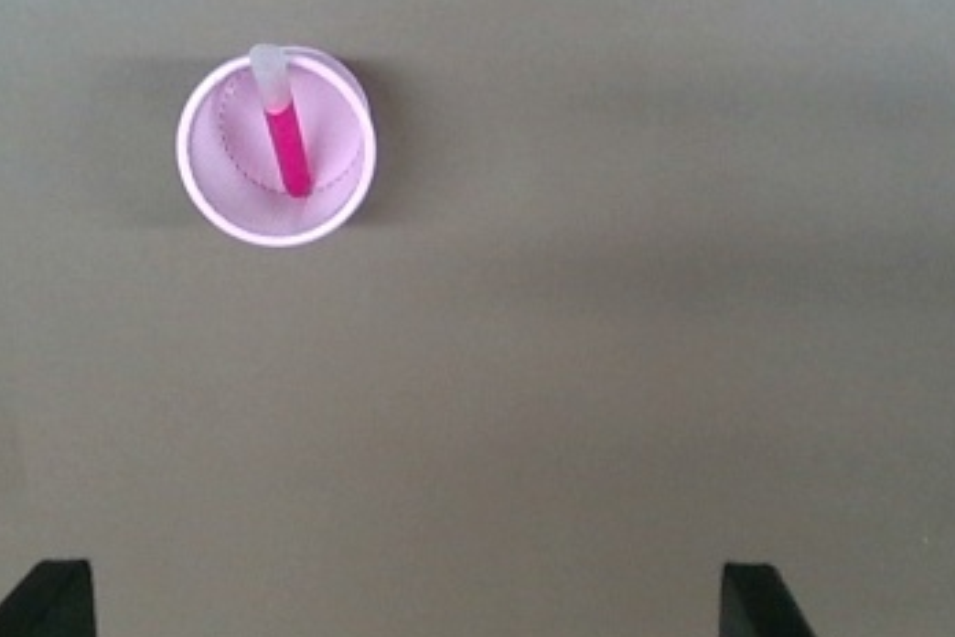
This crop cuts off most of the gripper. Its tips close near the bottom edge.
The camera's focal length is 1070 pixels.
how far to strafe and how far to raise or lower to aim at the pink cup 122 millimeters to the left, then 63 millimeters up.
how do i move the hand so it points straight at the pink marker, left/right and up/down 80 millimeters to the left, then 107 millimeters up.
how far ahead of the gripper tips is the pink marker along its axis ~309 millimeters.
